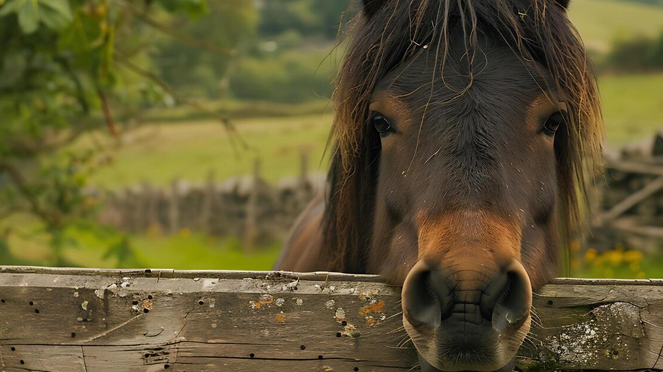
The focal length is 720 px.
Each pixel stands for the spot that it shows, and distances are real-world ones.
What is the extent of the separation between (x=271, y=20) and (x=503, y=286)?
35.5 metres

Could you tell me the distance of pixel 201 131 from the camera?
91.0ft

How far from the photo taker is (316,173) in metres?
18.6

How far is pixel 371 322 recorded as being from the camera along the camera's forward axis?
5.49ft

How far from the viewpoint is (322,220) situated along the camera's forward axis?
10.2 feet

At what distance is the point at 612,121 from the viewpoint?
73.8 ft

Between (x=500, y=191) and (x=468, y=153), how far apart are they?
133 mm

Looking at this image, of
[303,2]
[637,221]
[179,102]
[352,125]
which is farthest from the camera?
[303,2]

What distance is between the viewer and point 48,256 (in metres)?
6.26

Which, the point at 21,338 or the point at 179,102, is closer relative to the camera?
the point at 21,338

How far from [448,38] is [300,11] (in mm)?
35415

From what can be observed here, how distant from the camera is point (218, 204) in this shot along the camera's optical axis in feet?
64.9

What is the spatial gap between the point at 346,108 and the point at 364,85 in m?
0.11

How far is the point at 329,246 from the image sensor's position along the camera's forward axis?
298 centimetres

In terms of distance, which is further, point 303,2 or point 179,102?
point 303,2

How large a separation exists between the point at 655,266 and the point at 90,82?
443 inches

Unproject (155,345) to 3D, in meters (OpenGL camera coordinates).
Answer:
(-0.42, -0.38, -1.74)

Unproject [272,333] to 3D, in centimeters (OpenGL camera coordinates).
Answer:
(-14, -34, -170)

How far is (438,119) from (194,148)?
25518mm

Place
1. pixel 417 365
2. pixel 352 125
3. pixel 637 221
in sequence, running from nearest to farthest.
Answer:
pixel 417 365 < pixel 352 125 < pixel 637 221

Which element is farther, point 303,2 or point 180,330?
point 303,2

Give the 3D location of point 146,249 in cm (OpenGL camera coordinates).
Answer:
(-462, -157, -1831)

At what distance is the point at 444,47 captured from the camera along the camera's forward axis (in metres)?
2.19
